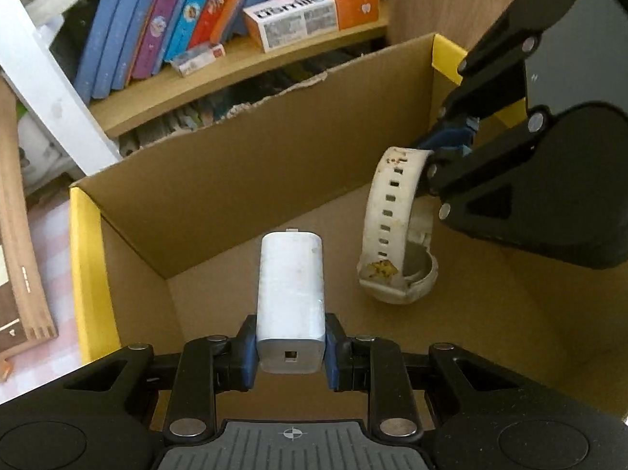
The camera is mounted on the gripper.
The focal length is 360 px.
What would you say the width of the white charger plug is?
0.024 m
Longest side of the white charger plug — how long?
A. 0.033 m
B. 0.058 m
B
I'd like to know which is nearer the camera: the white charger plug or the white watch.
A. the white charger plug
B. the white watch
A
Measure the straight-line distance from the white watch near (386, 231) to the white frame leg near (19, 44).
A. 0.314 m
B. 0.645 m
A
